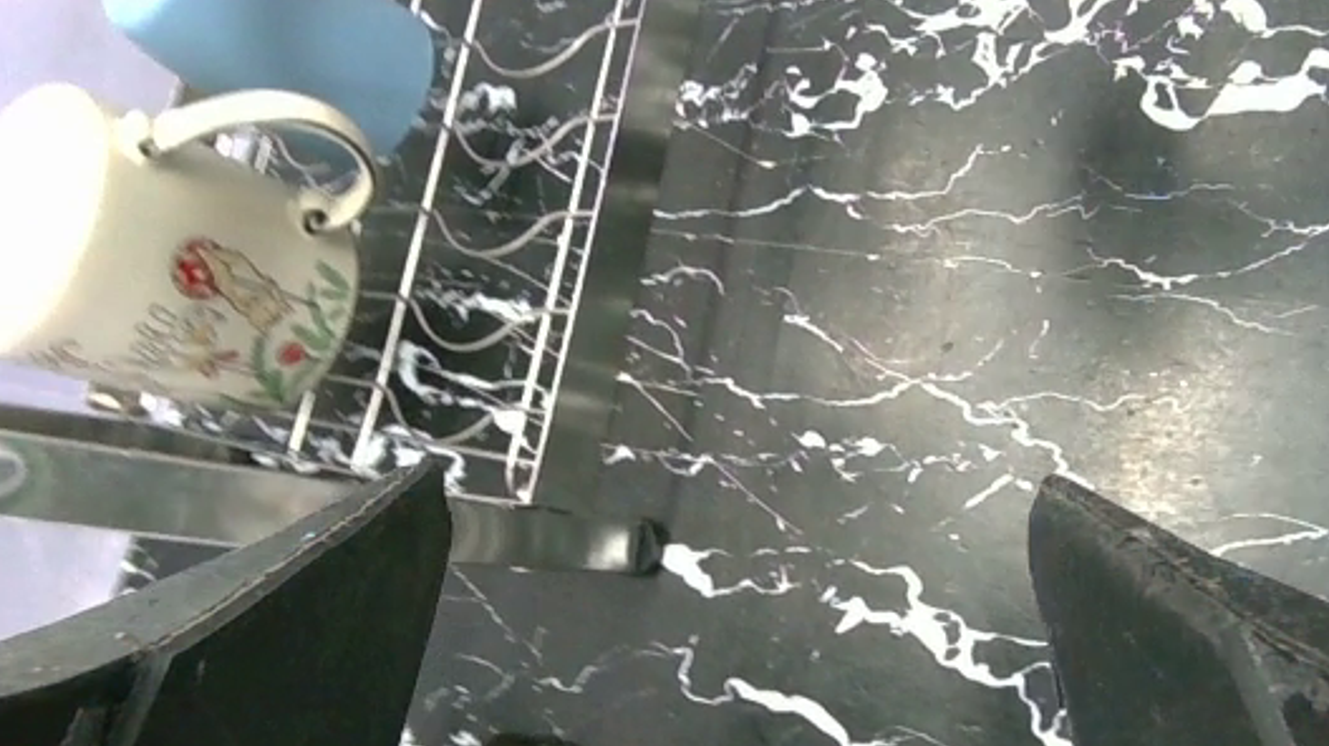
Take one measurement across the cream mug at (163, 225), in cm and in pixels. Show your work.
Actual size ≈ 10.5 cm
Edge pixels: (158, 391), (168, 111)
Size in pixels = √((168 - 158)² + (391 - 111)²) = 280 px
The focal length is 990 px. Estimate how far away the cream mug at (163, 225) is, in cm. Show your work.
Distance = focal length × actual size / size in pixels = 990 × 10.5 / 280 = 37.1 cm
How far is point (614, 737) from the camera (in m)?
0.369
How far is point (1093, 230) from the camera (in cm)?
32.2
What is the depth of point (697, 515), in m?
0.371
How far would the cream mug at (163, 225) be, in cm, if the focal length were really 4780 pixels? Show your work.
Distance = focal length × actual size / size in pixels = 4780 × 10.5 / 280 = 179.2 cm
